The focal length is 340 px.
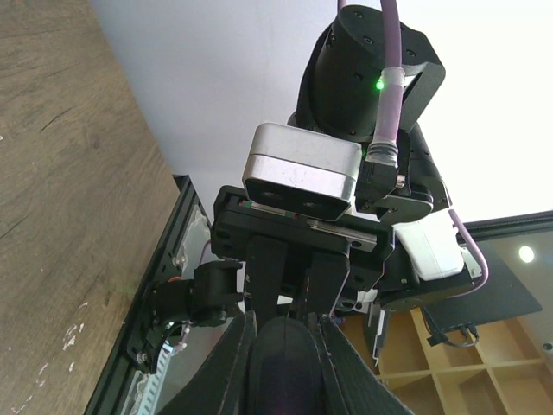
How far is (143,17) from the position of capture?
0.56 m

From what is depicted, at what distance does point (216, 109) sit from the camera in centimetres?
66.2

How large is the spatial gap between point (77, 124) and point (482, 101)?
0.70m

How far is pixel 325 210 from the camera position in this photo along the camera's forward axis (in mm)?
142

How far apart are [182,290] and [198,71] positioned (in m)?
0.39

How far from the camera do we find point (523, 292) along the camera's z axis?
75.2 cm

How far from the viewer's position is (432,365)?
319.6 centimetres

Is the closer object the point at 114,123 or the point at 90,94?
the point at 90,94

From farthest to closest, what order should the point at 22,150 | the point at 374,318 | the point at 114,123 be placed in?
the point at 374,318
the point at 114,123
the point at 22,150

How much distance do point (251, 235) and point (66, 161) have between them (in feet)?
1.12

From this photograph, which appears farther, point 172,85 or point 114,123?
point 172,85

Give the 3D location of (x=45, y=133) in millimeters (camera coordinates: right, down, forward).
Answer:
(-267, -87, 381)

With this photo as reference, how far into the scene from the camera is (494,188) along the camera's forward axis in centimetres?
78.9

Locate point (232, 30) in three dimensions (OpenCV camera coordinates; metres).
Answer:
(-0.081, -0.309, 0.578)

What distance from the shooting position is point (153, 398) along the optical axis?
0.49 m

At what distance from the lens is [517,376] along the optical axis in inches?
117.15

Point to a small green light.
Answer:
(378,84)

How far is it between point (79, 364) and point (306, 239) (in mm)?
345

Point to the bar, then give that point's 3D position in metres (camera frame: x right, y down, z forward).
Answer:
(281, 368), at (0.000, 0.031, 0.065)
